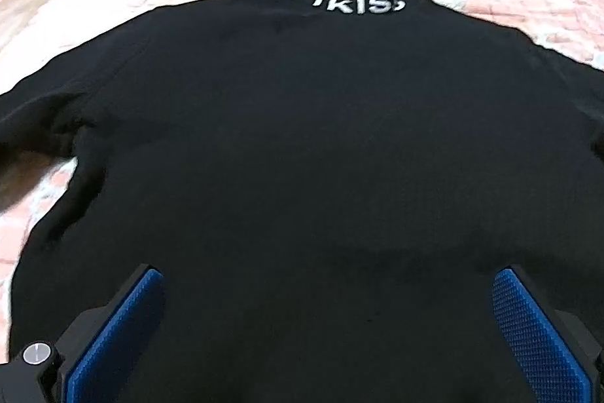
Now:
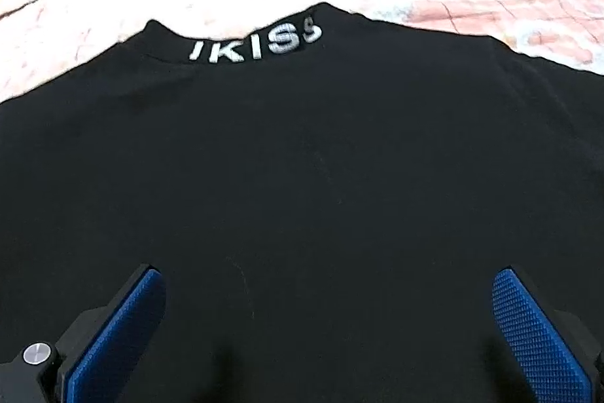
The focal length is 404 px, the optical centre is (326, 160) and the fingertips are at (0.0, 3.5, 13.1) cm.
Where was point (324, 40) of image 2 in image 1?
[406, 11]
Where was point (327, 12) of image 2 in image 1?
out of view
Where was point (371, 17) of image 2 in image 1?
[437, 3]
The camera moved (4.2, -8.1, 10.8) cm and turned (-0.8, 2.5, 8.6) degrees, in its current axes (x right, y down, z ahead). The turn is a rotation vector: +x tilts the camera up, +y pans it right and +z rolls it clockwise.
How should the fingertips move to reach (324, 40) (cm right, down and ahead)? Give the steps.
Same point in image 1: (406, 11)
Lens distortion: too large to triangulate
Depth by eye ≈ 27.4 cm
Right of the camera ≈ -0.1 cm
Down from the camera ≈ -8.3 cm
Offset = (right, down, depth) - fingertips = (-0.1, -8.3, 27.4) - (0.0, 3.5, 13.1) = (-0.1, -11.8, 14.3) cm
Between the fingers? no
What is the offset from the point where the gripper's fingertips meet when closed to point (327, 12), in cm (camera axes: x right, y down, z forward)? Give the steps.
Same point in image 1: out of view, so can't triangulate
Depth by eye ≈ 29.0 cm
Right of the camera ≈ 0.1 cm
Down from the camera ≈ -11.2 cm
Offset = (right, down, depth) - fingertips = (0.1, -11.2, 29.0) - (0.0, 3.5, 13.1) = (0.1, -14.7, 15.9) cm
Between the fingers? no
